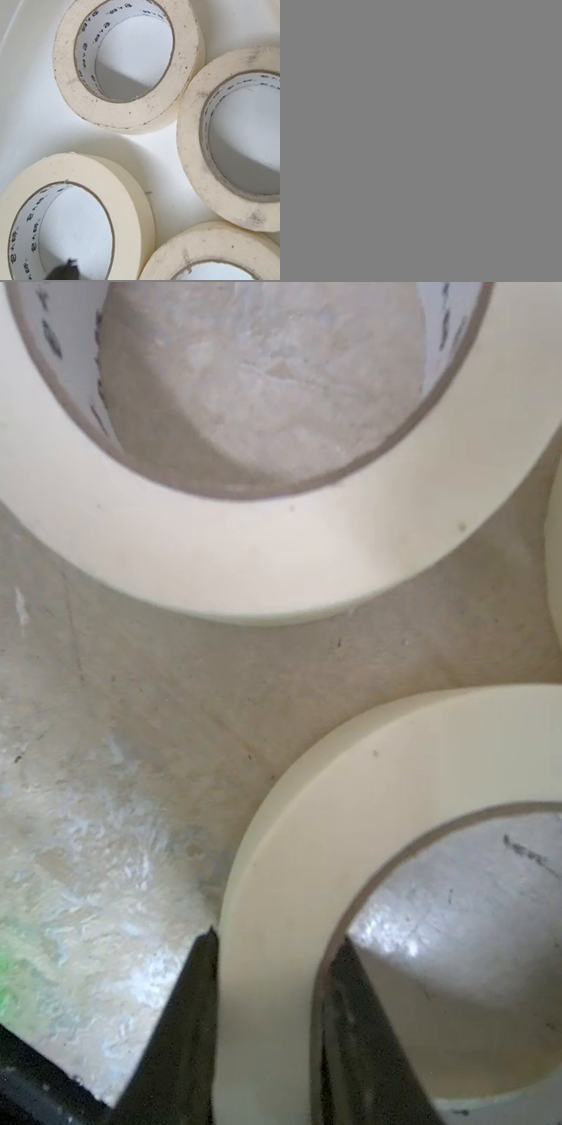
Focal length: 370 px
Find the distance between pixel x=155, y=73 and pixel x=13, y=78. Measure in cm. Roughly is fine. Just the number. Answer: 12
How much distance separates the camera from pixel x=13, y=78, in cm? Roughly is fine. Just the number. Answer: 32
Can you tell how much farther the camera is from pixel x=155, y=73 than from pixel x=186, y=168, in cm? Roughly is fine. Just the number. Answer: 5
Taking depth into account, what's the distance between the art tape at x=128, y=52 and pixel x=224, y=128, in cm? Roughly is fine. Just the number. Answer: 10
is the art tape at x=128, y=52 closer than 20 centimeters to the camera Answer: Nope.
